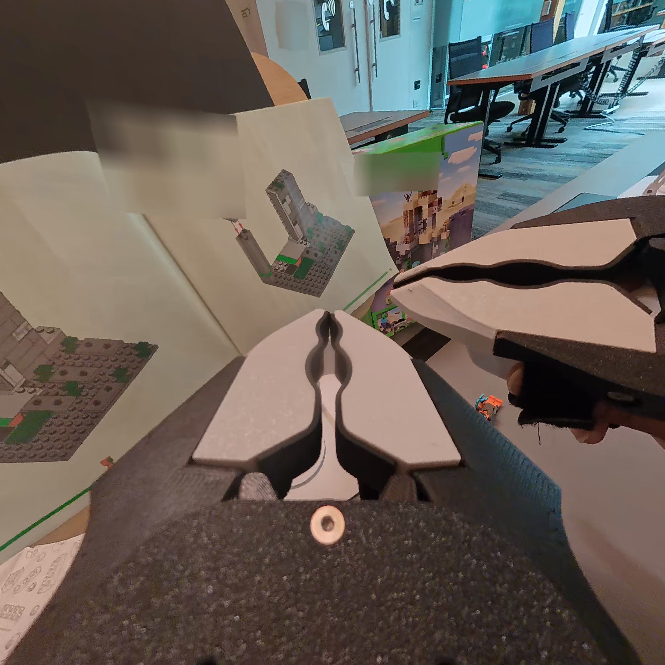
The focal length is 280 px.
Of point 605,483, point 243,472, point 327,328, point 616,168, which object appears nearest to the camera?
point 243,472

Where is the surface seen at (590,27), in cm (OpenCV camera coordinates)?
(393.0, -464.7, 424.6)

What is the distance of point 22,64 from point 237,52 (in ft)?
0.419

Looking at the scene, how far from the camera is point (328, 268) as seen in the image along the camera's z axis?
0.822ft

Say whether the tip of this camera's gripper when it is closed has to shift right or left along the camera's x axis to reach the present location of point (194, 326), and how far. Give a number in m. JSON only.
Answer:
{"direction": "left", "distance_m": 0.096}

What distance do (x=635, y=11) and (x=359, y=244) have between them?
7290mm

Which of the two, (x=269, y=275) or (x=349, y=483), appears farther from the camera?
(x=349, y=483)

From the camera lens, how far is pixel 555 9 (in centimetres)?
337.3

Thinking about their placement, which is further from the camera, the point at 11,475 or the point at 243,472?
the point at 11,475

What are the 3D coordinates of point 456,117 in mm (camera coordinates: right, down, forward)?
(1284, -2224, 2892)

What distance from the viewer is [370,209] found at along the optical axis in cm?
28.6

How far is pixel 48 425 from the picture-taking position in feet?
0.524

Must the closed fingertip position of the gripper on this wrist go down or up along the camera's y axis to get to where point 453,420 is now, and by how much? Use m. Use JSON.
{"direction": "down", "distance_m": 0.032}

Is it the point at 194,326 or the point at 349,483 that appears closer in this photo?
the point at 194,326

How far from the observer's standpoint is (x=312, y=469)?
334mm

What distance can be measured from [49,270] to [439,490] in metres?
0.210

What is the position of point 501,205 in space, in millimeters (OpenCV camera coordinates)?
(1396, -1050, 2302)

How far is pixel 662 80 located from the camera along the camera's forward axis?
420.5cm

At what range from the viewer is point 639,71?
3810 mm

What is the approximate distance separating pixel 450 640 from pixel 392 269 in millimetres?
298

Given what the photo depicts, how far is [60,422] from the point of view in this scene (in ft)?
0.532

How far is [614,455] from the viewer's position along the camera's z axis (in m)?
0.299

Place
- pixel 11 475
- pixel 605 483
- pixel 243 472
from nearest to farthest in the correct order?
pixel 243 472, pixel 11 475, pixel 605 483

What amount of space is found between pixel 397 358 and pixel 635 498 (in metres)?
0.356

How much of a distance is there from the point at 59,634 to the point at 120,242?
0.604ft

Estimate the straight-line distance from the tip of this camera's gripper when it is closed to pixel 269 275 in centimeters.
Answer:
9.7

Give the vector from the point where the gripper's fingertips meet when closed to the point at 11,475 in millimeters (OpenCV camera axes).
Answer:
(-177, 88, 11)
